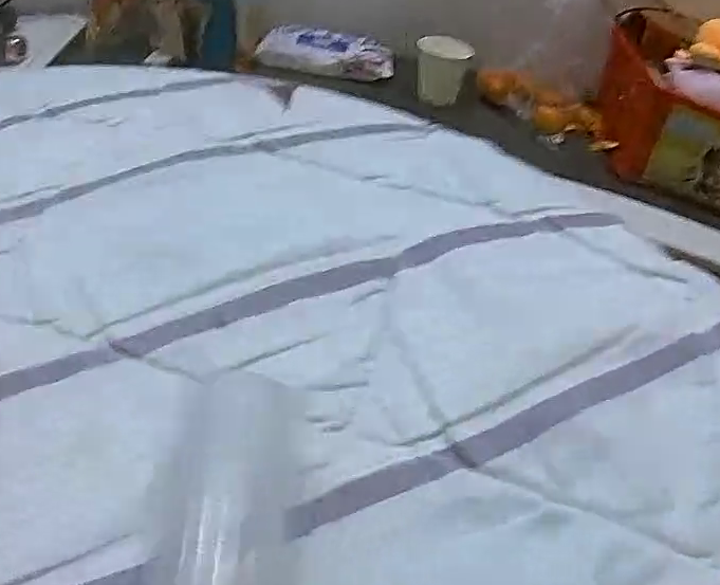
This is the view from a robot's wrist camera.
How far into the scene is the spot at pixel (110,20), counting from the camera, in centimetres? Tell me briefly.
Measured from the camera, the spot at pixel (110,20) is 88.3 centimetres away.
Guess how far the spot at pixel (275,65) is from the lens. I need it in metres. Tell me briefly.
The depth of the spot at pixel (275,65) is 0.917 metres.
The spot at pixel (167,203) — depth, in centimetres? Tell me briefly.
The spot at pixel (167,203) lies at roughly 19.5 centimetres from the camera.
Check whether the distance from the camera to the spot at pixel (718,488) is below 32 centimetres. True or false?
True
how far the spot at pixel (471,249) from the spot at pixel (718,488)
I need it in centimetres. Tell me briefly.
The spot at pixel (471,249) and the spot at pixel (718,488) are 9.9 centimetres apart.
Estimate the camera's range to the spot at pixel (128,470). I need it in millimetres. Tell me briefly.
The distance from the camera to the spot at pixel (128,470) is 131 millimetres.
